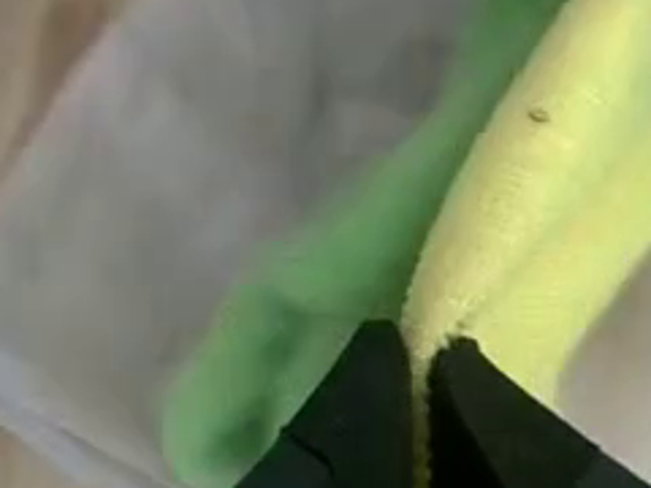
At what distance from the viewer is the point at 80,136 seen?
233mm

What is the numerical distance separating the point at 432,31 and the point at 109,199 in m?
0.116

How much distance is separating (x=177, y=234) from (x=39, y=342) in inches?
1.82

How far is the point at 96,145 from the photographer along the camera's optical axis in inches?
9.23

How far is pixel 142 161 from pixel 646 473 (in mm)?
213

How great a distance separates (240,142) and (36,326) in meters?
0.075

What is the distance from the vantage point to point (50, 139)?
0.229 metres

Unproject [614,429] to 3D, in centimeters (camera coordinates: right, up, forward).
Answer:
(10.3, -6.6, 31.4)

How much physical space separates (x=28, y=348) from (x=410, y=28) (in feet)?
0.487

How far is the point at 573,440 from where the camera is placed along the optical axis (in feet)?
0.248

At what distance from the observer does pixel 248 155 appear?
9.97 inches

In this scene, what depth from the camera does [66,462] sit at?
0.232m

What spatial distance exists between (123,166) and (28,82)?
1.28 inches

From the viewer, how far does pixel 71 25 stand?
231 millimetres

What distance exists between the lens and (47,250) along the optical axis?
0.752 ft

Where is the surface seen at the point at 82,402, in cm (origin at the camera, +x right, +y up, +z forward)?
(-6.4, -4.2, 23.4)

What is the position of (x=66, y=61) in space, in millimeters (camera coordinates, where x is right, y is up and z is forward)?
(-68, 48, 231)

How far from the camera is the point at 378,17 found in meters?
0.271
